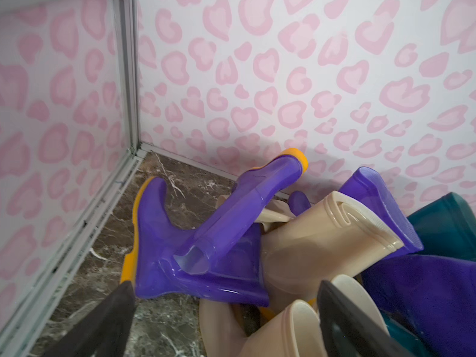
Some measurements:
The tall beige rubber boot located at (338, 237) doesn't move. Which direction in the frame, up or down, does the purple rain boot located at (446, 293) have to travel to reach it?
Up.
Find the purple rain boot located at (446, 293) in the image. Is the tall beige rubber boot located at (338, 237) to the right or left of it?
Left.
